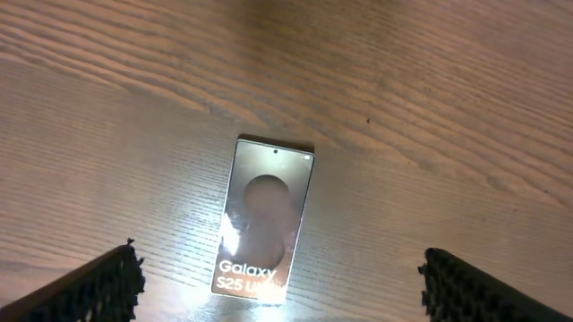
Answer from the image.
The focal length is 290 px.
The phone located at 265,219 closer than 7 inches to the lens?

no

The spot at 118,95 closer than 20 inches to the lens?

yes

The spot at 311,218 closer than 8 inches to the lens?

no

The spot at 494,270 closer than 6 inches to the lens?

no

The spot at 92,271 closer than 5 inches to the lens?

yes

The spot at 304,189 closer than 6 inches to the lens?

no

